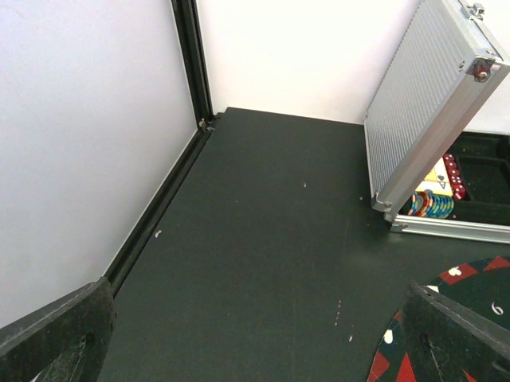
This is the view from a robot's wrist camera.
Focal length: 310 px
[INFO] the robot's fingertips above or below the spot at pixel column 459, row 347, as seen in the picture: above
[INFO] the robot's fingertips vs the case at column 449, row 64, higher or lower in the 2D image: lower
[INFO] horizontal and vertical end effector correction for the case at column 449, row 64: right by 17.4 centimetres and up by 5.6 centimetres
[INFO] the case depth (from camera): 28.6 centimetres
